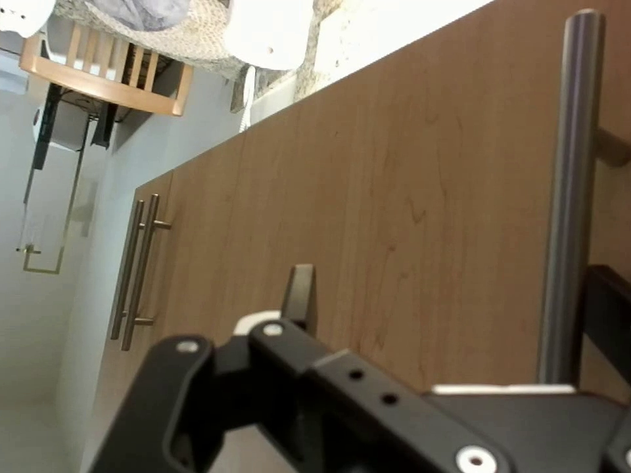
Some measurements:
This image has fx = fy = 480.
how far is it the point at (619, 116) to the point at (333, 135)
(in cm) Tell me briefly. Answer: The point at (619, 116) and the point at (333, 135) sit about 19.6 centimetres from each other.
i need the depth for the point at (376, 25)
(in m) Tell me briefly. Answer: The z-distance from the camera to the point at (376, 25) is 0.872 metres.
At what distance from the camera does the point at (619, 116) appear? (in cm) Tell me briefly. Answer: The estimated depth of the point at (619, 116) from the camera is 16.1 centimetres.
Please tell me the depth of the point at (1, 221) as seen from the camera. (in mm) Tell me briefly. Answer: The point at (1, 221) appears at a camera distance of 3802 millimetres.
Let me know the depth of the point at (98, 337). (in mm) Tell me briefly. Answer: The point at (98, 337) lies at roughly 3072 millimetres from the camera.
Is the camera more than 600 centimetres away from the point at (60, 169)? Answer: No
